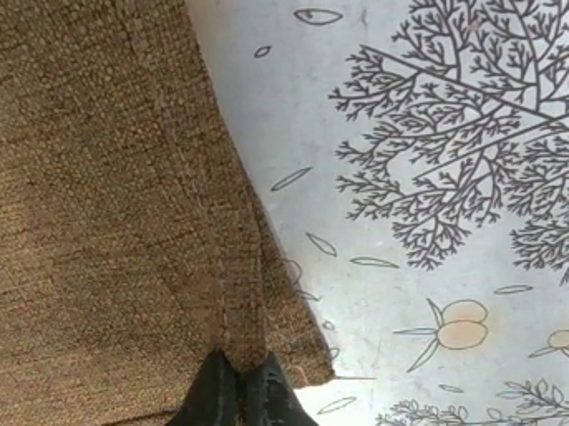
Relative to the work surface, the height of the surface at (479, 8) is 0.00 m.
